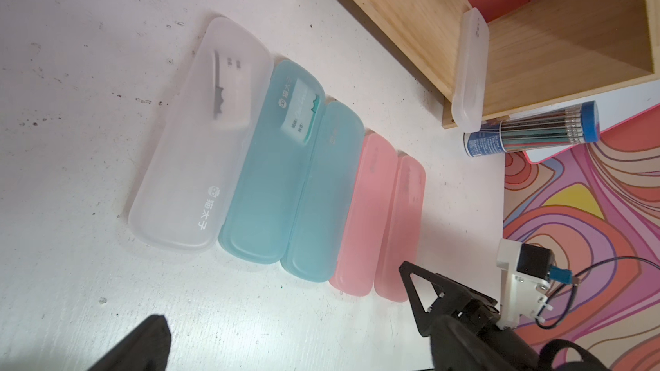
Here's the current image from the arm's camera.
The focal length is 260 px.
**Question:** Quick one: lateral offset from the jaws to the pink case at pixel <361, 238>, in cm?
**Answer:** Estimate: 7.7 centimeters to the right.

**Question:** Compute the distance along the gripper's forward axis from the finger tips to the pink case at pixel <361, 238>. Give it in cm.
**Answer:** Around 23.6 centimeters forward.

